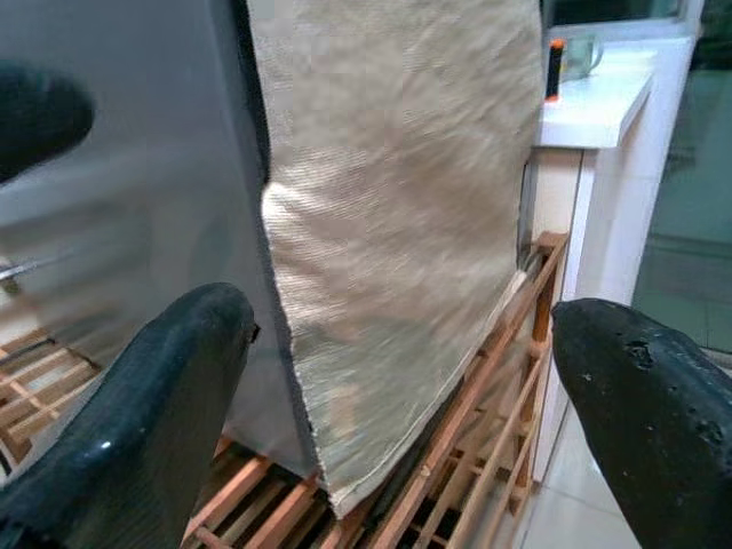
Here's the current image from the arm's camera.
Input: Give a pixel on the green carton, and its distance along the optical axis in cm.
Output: I'd need a view that shows the green carton, and this one doesn't.
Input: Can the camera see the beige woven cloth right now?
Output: Yes
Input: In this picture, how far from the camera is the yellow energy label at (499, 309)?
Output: I don't see a yellow energy label.
